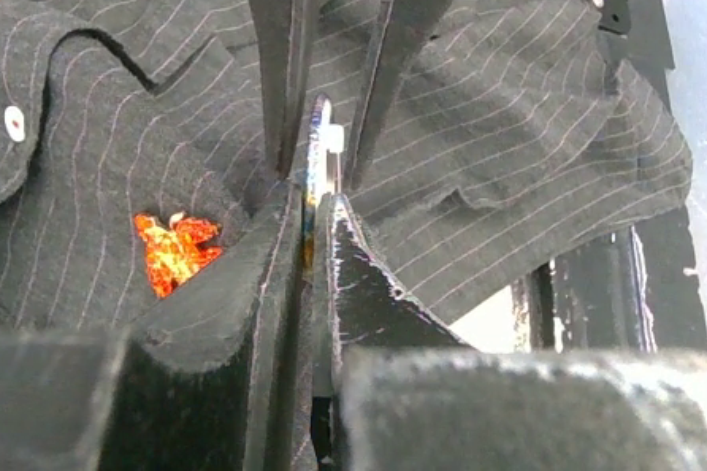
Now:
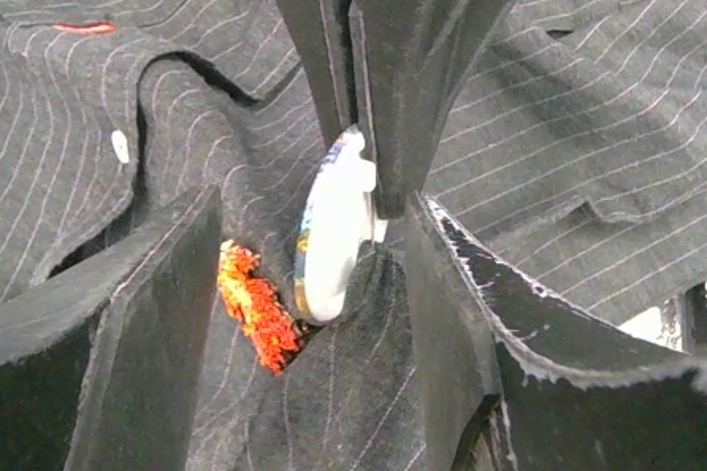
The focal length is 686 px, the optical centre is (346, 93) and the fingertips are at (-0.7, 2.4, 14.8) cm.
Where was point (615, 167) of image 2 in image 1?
[479, 158]
